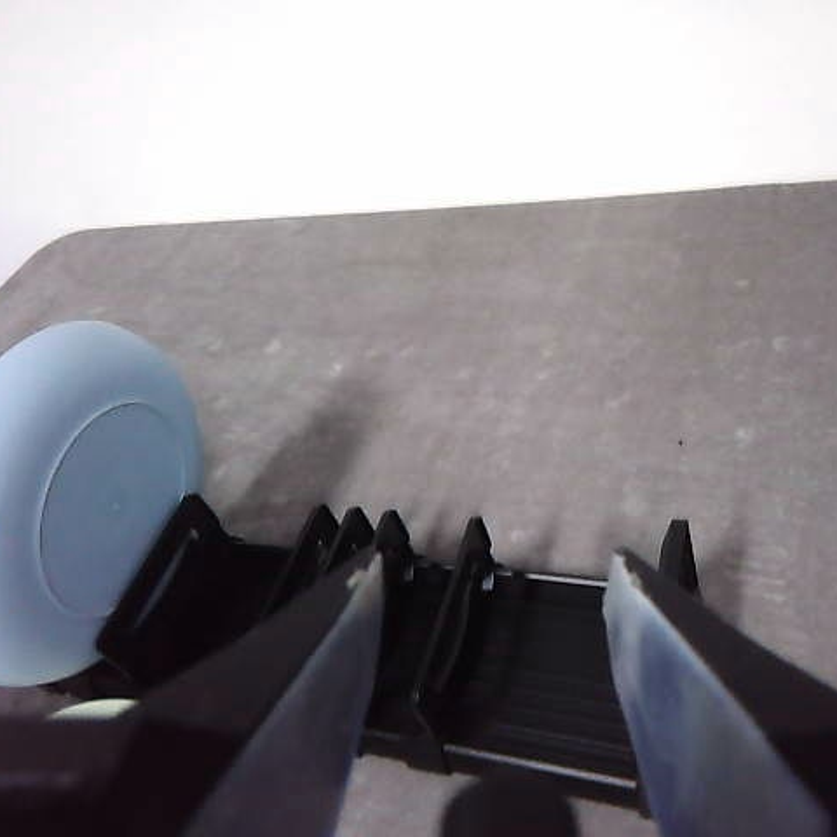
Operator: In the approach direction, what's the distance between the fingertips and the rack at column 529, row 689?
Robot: Approx. 22.6 centimetres
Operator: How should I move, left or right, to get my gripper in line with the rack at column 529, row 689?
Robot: Right
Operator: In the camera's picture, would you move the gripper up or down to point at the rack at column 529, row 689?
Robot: Down
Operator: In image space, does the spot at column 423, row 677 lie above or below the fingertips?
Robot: Below
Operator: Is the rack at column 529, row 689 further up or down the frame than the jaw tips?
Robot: Down
